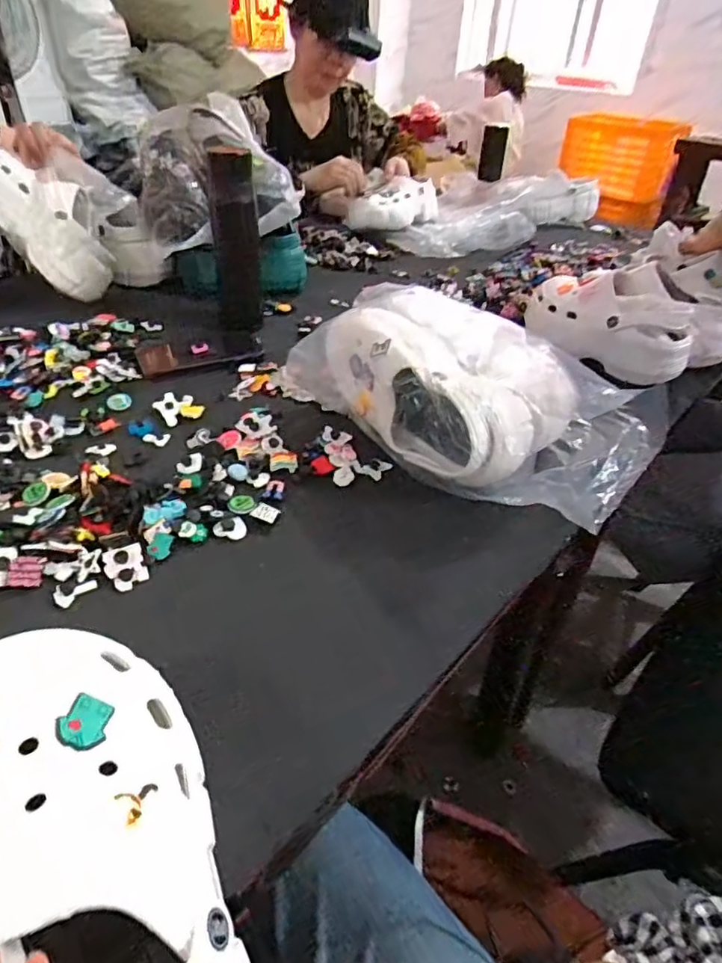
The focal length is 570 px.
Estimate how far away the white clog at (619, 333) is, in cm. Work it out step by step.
Edge pixels: (524, 327), (694, 327)
True size ≈ 24.4 cm
Size in pixels = 694 - 524 = 170 px
Depth = focal length × true size / size in pixels = 570 × 24.4 / 170 = 81.8 cm
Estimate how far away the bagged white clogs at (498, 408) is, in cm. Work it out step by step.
Edge pixels: (310, 333), (639, 477)
True size ≈ 39.8 cm
Size in pixels = √((639 - 310)² + (477 - 333)²) = 359 px
Depth = focal length × true size / size in pixels = 570 × 39.8 / 359 = 63.2 cm
